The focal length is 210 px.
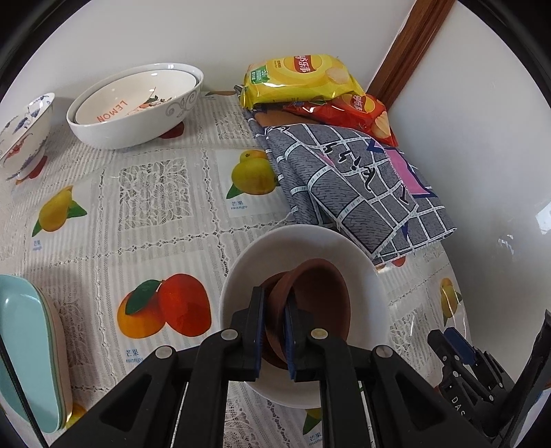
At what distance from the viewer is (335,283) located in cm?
12.7

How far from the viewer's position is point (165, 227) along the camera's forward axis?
0.18m

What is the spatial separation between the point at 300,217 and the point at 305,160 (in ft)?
0.18

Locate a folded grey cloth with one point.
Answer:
(362, 193)

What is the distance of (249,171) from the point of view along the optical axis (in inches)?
9.05

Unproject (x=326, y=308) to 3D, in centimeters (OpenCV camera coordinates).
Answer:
(3.4, 4.4, 12.7)

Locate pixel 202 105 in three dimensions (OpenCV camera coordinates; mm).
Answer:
(-112, -217, 279)

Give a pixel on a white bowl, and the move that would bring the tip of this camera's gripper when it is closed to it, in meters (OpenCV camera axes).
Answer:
(362, 269), offset (0.069, -0.012, 0.021)

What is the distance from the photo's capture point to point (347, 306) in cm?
12.4

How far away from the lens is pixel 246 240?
19.5 centimetres

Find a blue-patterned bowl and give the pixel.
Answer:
[24,131]

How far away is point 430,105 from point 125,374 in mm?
662

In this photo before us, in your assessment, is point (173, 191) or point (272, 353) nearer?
point (272, 353)

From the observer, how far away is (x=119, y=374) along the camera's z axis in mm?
111

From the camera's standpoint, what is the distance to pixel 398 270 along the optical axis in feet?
0.76

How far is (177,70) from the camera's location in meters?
0.23

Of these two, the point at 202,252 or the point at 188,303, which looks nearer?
the point at 188,303

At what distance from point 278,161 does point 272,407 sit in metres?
0.24

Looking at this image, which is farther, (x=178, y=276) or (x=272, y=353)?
(x=178, y=276)

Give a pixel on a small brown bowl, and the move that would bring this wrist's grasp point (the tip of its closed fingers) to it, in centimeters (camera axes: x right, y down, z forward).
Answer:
[317,296], offset (2.9, 0.1, -0.1)

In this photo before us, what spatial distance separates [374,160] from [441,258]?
19.9cm
